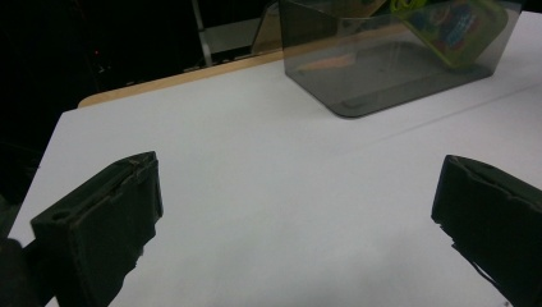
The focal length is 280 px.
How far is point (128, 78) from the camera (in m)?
1.734
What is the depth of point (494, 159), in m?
0.227
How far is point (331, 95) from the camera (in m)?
0.295
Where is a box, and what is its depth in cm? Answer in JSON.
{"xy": [382, 59], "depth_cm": 25.9}
